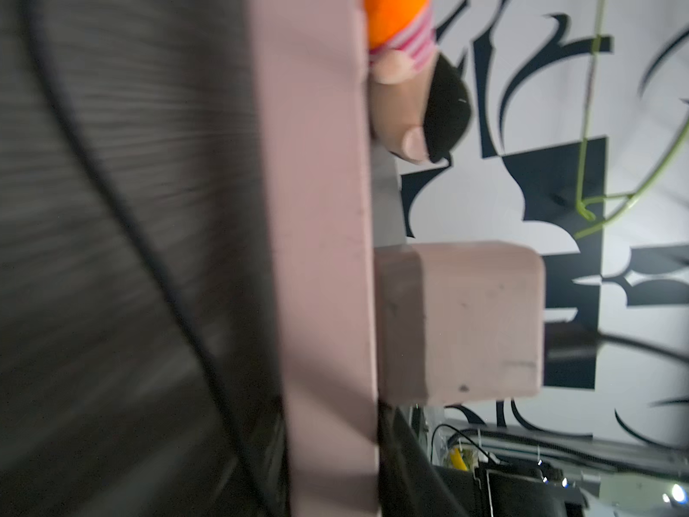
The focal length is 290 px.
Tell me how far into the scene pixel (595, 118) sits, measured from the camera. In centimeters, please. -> Approx. 41.4 centimeters
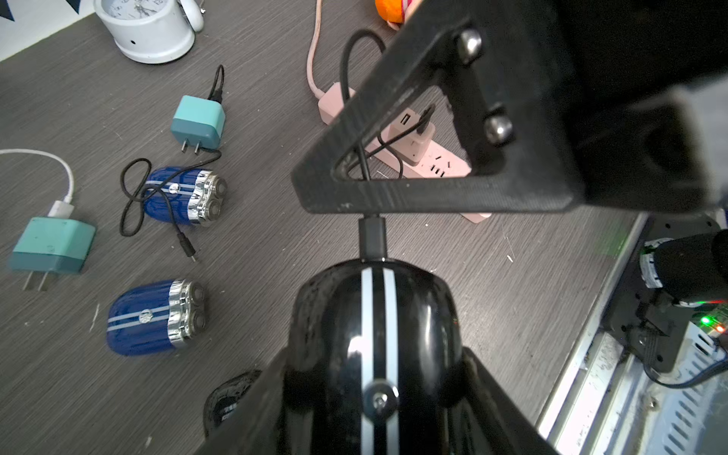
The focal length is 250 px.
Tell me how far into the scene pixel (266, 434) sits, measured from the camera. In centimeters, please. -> Approx. 6.5 centimeters
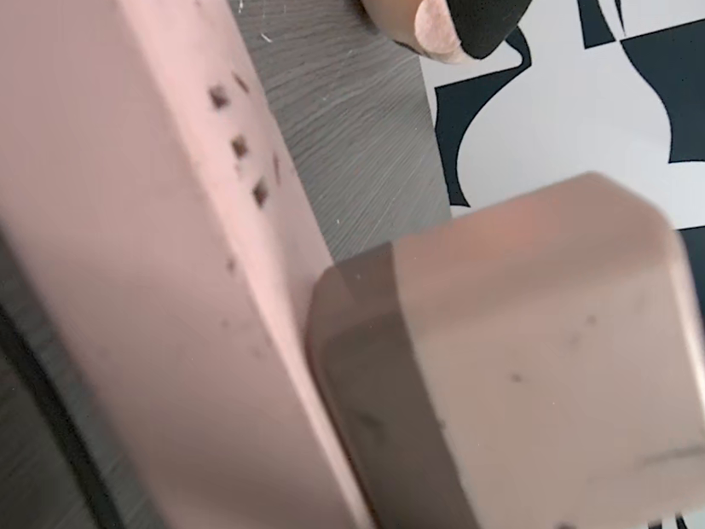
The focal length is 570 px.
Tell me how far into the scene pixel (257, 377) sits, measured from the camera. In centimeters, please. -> Approx. 6.2 centimeters
